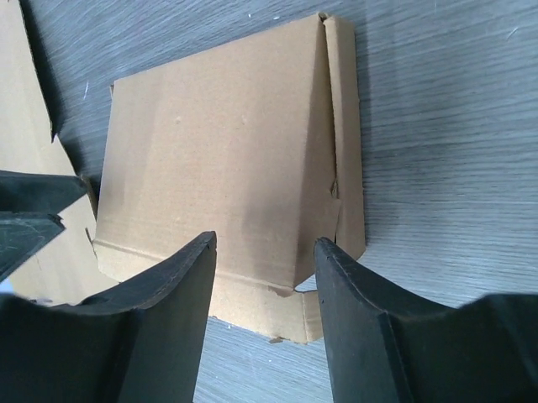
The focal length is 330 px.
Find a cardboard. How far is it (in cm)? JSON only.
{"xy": [234, 140], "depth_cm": 17.8}
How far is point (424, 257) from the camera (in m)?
0.185
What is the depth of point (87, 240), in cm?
44.7
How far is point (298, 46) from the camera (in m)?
0.156
